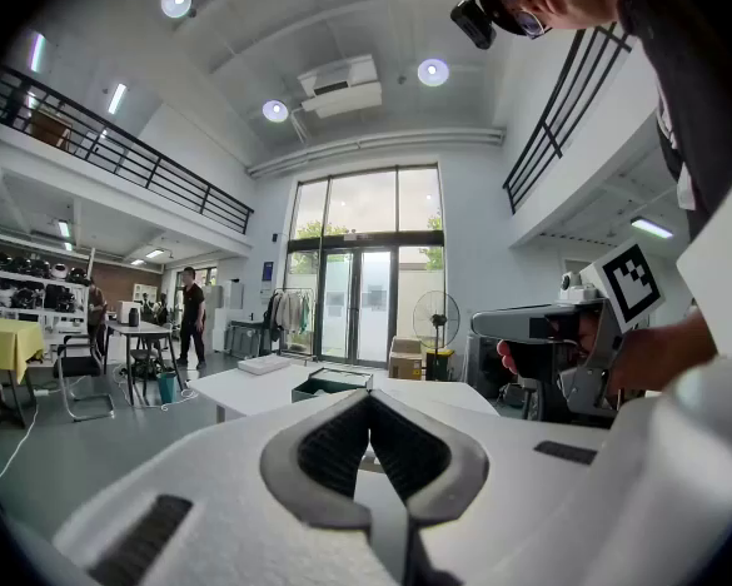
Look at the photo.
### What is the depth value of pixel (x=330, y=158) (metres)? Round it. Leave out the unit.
4.14

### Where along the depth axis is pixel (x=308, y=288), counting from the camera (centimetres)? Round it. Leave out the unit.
407

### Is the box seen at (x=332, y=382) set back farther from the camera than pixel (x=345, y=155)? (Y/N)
N

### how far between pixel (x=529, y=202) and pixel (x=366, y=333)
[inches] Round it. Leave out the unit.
147

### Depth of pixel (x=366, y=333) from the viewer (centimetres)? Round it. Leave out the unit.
381

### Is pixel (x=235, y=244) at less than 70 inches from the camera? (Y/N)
N

